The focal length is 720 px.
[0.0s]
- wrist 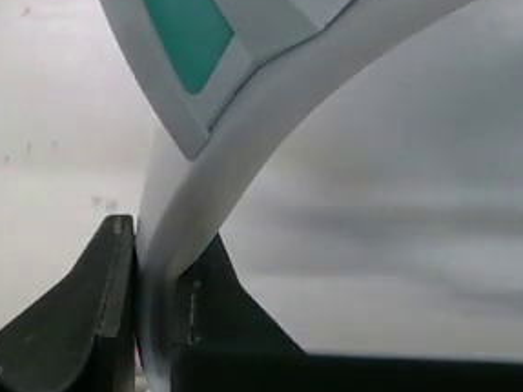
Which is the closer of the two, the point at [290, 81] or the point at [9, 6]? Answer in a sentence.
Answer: It's the point at [290, 81].
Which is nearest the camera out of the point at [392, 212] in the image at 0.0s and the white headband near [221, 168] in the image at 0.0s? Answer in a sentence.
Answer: It looks like the white headband near [221, 168] in the image at 0.0s is nearer.
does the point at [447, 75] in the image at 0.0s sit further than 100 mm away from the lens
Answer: Yes
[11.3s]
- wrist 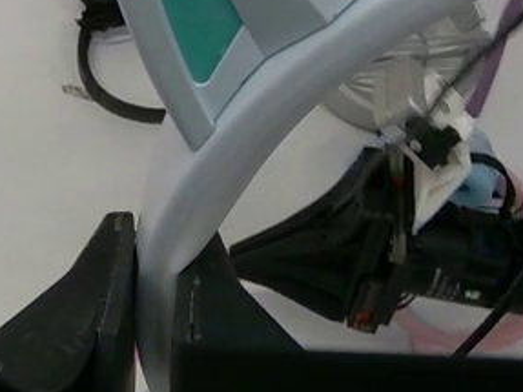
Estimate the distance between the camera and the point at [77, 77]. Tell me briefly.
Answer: 629 mm or so.
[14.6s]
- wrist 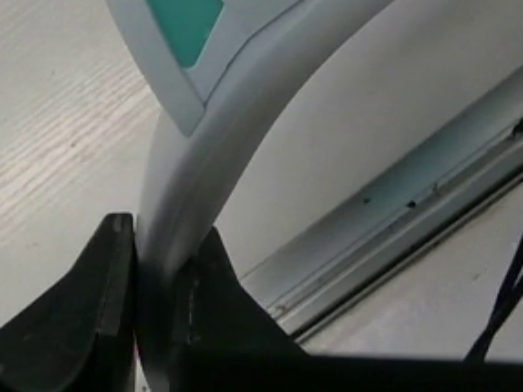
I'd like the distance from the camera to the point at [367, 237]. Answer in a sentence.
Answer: The camera is 359 mm from the point at [367, 237].
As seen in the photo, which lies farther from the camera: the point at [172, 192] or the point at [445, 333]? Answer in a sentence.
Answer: The point at [445, 333] is the farther one.
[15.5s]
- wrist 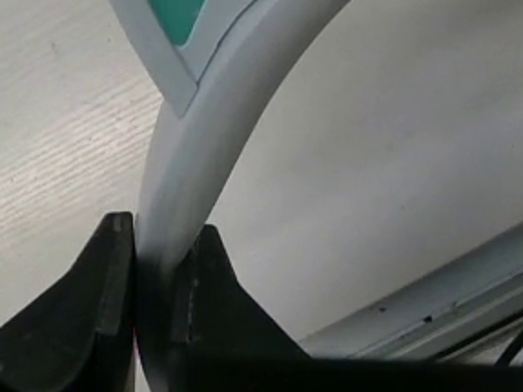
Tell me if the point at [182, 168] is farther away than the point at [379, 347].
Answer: No
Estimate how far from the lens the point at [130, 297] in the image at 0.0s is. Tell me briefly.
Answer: Maybe 103 mm.
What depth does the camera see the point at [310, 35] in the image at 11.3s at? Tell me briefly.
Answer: About 89 mm from the camera.
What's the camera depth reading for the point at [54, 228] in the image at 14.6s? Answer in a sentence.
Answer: The camera is 352 mm from the point at [54, 228] in the image at 14.6s.
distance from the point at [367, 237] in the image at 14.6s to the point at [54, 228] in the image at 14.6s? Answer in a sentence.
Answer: It's about 155 mm.
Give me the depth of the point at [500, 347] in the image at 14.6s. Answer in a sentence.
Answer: It's roughly 364 mm from the lens.
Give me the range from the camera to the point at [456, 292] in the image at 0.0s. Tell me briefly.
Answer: 264 mm, roughly.
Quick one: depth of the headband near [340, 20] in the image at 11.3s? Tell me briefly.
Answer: Close to 86 mm.
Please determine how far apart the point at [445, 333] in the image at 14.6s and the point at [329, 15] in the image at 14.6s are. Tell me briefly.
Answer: About 297 mm apart.
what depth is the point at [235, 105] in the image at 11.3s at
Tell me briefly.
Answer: About 95 mm.
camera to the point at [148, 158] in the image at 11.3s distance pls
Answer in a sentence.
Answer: The camera is 617 mm from the point at [148, 158] in the image at 11.3s.
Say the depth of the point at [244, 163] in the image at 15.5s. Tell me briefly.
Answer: About 347 mm from the camera.
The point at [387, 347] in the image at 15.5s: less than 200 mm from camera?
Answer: No
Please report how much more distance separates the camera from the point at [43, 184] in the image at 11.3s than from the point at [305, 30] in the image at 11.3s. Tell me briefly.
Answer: 492 mm farther.
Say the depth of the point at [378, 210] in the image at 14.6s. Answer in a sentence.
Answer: It's about 358 mm away.
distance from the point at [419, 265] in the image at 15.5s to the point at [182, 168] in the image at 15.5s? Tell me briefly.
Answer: About 262 mm, straight-line.
